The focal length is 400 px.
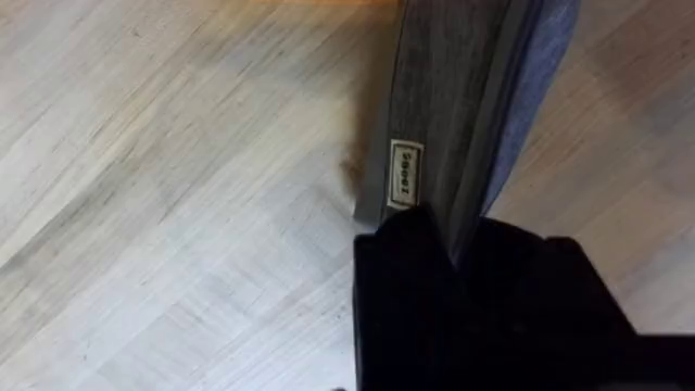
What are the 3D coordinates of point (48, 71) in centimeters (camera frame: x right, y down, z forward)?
(-17.4, -7.6, 23.2)

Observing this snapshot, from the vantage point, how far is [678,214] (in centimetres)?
26.4

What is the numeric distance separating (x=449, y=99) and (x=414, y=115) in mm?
23

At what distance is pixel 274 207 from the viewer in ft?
0.83

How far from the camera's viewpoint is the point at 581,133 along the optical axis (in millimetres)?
250

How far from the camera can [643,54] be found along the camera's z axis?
241 mm

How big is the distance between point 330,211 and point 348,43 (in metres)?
0.10

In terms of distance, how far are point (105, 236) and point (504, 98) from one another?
0.25 meters

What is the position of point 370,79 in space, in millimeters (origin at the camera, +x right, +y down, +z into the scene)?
(16, -72, 239)

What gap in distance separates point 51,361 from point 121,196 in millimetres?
132

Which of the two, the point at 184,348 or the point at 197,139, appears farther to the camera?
the point at 184,348

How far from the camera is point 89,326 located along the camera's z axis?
0.27m

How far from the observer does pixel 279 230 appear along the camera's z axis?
25.8 cm

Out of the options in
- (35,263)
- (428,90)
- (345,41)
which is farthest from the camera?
(35,263)

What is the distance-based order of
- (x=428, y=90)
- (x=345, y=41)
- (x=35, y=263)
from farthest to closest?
(x=35, y=263) > (x=345, y=41) > (x=428, y=90)

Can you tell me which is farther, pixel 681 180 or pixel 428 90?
pixel 681 180

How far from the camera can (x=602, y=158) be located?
10.01 inches

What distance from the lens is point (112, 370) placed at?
276 millimetres

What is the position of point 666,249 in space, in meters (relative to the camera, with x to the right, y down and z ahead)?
(0.220, 0.034, 0.270)

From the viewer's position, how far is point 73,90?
23.5 cm

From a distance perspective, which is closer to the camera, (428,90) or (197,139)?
(428,90)

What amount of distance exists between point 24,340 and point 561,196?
374 mm

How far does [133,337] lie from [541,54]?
0.30 m
